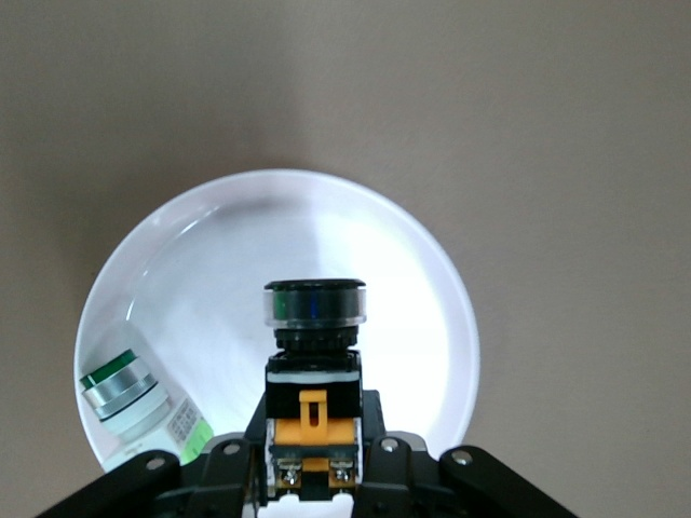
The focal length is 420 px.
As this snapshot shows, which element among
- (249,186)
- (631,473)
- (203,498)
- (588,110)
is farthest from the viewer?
(631,473)

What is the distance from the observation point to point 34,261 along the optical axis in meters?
0.20

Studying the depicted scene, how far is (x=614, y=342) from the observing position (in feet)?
0.77

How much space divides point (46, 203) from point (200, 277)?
0.08 metres

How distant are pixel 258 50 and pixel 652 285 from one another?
245mm

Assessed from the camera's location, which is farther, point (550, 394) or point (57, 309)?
point (550, 394)

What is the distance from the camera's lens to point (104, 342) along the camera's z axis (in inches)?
7.37

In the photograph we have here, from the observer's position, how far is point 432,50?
8.14 inches

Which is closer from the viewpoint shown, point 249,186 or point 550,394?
point 249,186

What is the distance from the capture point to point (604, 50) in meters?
0.22

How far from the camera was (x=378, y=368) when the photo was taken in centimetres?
21.1

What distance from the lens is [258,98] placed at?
0.20m

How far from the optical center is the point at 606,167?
0.22m

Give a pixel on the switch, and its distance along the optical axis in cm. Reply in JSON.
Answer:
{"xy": [313, 405], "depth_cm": 12.3}

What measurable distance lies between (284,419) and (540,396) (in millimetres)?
168

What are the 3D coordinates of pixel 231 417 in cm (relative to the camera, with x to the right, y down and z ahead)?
(-5.8, 7.7, 20.5)

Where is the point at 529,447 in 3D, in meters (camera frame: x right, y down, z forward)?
(0.102, 0.105, 0.234)

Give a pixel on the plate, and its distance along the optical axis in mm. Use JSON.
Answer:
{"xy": [432, 281], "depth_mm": 206}
